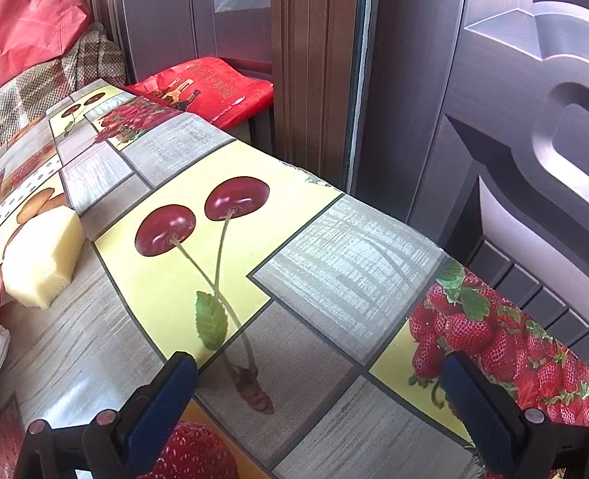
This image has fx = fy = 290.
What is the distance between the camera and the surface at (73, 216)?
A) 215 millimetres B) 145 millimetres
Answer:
B)
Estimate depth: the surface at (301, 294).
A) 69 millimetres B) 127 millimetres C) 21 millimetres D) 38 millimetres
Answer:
B)
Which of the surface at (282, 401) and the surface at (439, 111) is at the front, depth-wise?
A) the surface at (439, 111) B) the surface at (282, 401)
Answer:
B)
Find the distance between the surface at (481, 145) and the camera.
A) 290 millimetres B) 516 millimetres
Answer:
A)
